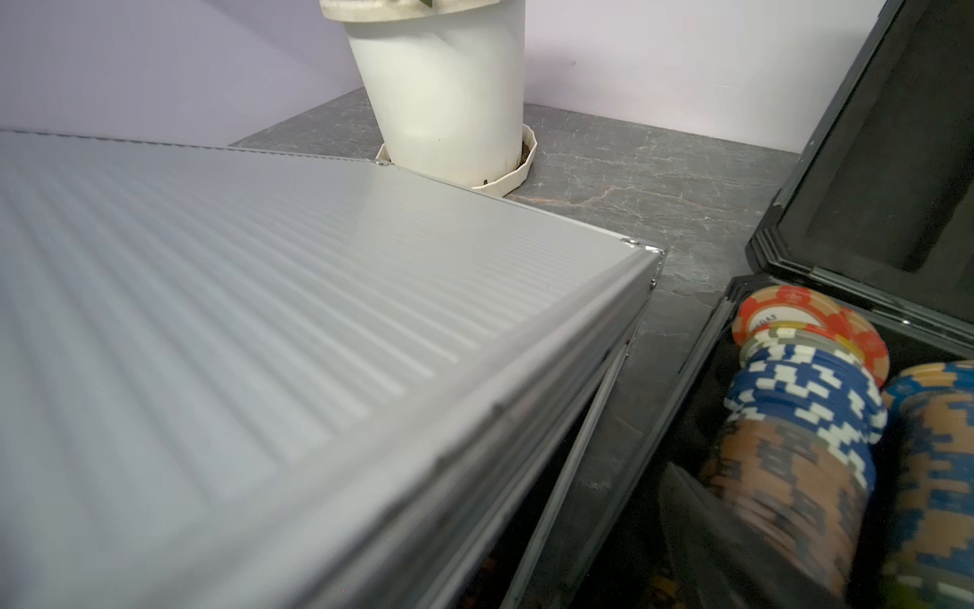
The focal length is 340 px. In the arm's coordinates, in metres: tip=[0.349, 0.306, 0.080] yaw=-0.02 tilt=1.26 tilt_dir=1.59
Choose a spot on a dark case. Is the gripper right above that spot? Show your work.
Dark case: at (864, 233)
Where the gripper would land: (507, 546)
Offset right in the image ~ 0.163 m
Offset up in the image ~ 0.092 m
Image right, in the arm's axes = (cos(yaw), sin(yaw)) = (cos(-0.02), sin(-0.02)) = (1.000, -0.020)
Image up, in the arm's axes = (-sin(yaw), cos(yaw)) = (0.020, 1.000)
Move = offset right * image right + offset up * image up = 0.163 * (1.000, -0.020) + 0.092 * (0.020, 1.000) = (0.165, 0.089) m
Target = tip + move = (0.349, 0.306) + (0.165, 0.089) = (0.514, 0.395) m
Distance to move = sqrt(0.165**2 + 0.089**2) = 0.187 m
Lined up (within 0.02 m)? 0.187 >= 0.02, so no
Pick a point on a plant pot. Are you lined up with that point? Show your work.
Plant pot: at (441, 58)
Where the gripper would land: (507, 546)
Offset right in the image ~ -0.027 m
Offset up in the image ~ 0.229 m
Image right, in the arm's axes = (cos(yaw), sin(yaw)) = (cos(-0.02), sin(-0.02)) = (1.000, -0.020)
Image up, in the arm's axes = (-sin(yaw), cos(yaw)) = (0.020, 1.000)
Move = offset right * image right + offset up * image up = -0.027 * (1.000, -0.020) + 0.229 * (0.020, 1.000) = (-0.022, 0.230) m
Target = tip + move = (0.349, 0.306) + (-0.022, 0.230) = (0.327, 0.536) m
Distance to move = sqrt((-0.022)**2 + 0.230**2) = 0.231 m
Lined up (within 0.02 m)? 0.231 >= 0.02, so no
